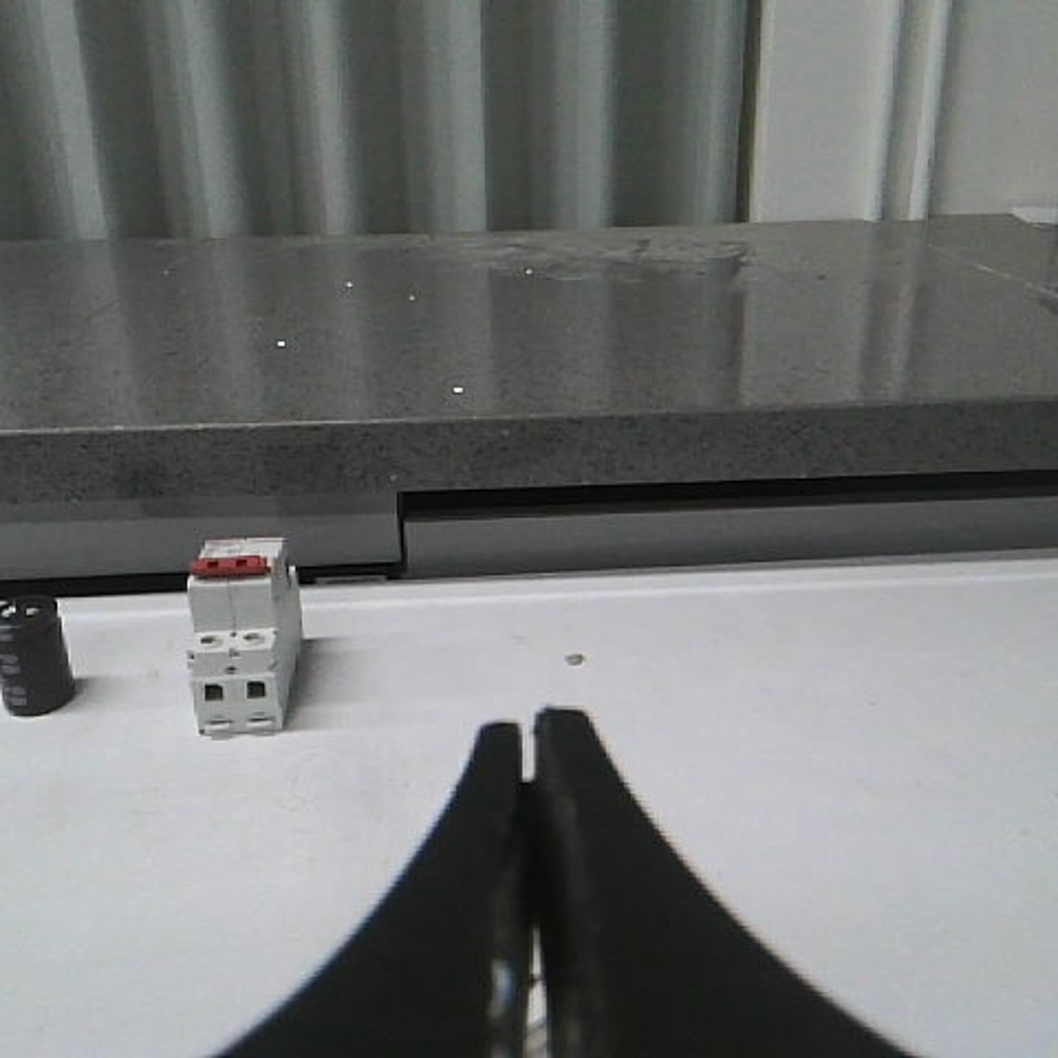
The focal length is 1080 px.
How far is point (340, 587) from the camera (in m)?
0.58
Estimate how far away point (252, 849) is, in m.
0.40
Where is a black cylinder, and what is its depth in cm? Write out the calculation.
Position in the image: (27, 649)
Edge pixels: (16, 597), (45, 713)
Span in pixels = sqrt((45 - 16)^2 + (713 - 597)^2) = 120 px
Actual span ≈ 5.2 cm
Distance = focal length * actual span / span in pixels = 1080 * 5.2 / 120 = 46.8 cm
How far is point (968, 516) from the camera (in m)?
0.61
